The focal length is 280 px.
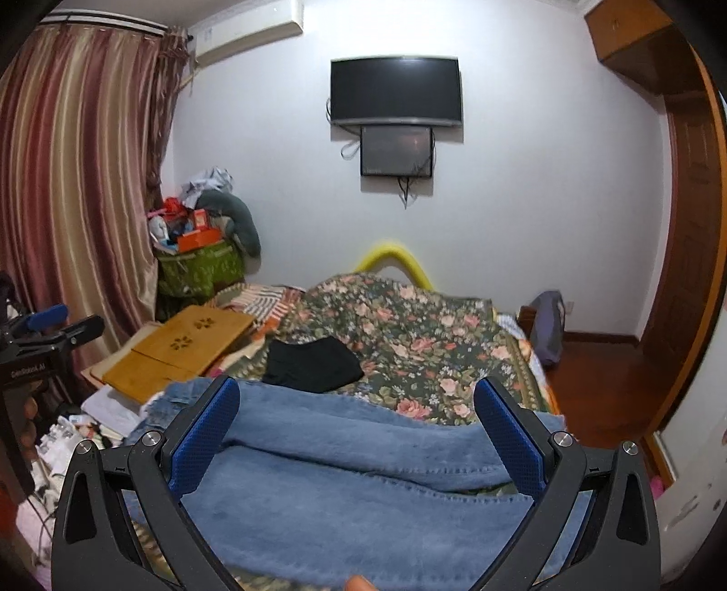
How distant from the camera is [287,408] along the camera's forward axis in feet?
1.425

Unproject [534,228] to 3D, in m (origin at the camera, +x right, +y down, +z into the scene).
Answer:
(1.067, -0.437, 1.391)

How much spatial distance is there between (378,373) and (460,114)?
1.414m

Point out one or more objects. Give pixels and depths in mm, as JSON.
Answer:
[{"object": "floral bedspread", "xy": [423, 337], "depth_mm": 752}]

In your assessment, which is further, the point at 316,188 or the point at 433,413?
the point at 316,188

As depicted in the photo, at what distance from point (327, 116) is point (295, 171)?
40.1 centimetres

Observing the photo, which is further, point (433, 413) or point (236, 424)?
point (433, 413)

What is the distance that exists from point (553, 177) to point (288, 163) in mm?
1626

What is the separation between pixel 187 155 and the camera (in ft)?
5.442

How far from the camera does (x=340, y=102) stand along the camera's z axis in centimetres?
130.1

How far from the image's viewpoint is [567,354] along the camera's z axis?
144.5cm

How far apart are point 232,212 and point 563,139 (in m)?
2.114

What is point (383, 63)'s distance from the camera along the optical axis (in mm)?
1146

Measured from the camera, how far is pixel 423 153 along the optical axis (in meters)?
1.328

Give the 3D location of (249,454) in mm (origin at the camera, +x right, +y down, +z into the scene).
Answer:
(-151, 217, 335)

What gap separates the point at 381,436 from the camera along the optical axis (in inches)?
14.54

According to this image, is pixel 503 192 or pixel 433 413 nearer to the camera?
pixel 433 413

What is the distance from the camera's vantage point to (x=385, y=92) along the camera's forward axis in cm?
122.1
